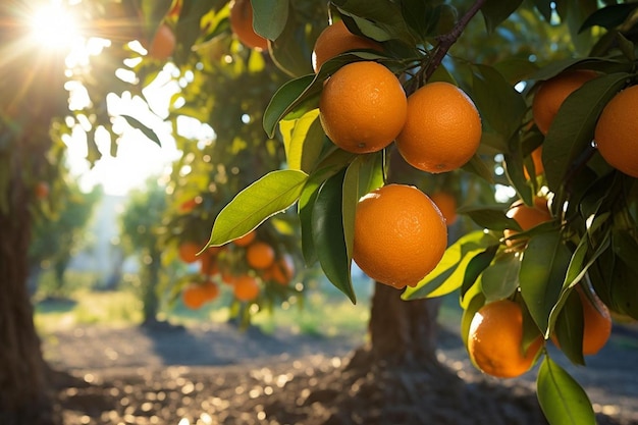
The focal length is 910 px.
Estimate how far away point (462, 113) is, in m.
0.713
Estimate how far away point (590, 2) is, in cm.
93.4
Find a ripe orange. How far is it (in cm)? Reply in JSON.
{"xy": [399, 235], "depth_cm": 70.8}
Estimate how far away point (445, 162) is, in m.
0.716
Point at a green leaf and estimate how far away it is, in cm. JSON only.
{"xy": [332, 234], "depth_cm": 71.0}
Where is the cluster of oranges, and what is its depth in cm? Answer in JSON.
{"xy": [419, 141], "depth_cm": 70.9}
